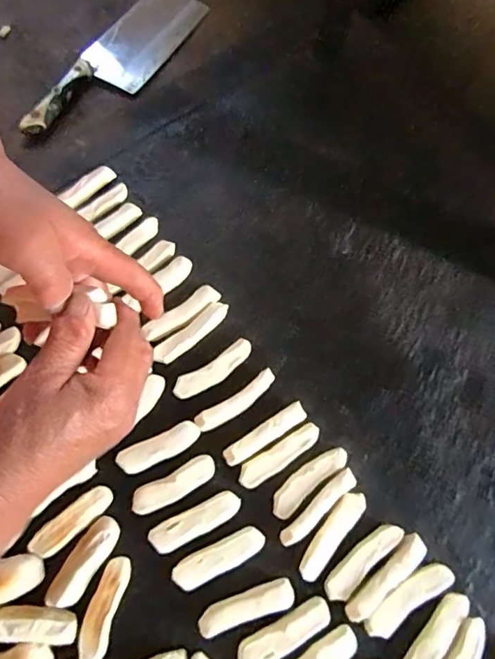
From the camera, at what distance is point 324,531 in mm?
395

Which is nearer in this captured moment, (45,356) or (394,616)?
(45,356)

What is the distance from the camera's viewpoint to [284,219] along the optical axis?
48.5cm

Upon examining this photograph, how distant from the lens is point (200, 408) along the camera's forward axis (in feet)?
1.358

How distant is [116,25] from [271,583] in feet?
2.142

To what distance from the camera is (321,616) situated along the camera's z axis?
1.246 feet

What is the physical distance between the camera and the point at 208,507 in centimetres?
38.7

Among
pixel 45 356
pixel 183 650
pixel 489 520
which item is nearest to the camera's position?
pixel 45 356

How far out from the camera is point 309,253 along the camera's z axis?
47.2 centimetres

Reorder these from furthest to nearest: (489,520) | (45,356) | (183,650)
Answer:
(489,520) > (183,650) > (45,356)

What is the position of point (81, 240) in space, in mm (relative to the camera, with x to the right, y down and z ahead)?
(-104, -56, 296)

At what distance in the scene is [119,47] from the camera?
0.590m

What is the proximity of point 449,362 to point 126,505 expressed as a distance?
291 mm

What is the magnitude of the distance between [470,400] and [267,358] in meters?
0.171

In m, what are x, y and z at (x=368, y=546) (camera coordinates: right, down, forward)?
(0.085, 0.152, 0.393)

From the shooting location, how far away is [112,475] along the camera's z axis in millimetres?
395

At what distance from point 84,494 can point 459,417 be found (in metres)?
0.304

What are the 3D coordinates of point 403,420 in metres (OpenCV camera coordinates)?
(0.125, 0.070, 0.431)

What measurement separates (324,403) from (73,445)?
0.219 meters

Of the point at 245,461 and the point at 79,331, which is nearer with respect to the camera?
the point at 79,331

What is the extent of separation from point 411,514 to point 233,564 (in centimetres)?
13.8

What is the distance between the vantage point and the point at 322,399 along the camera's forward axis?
1.412 feet

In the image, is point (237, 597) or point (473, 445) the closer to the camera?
point (237, 597)
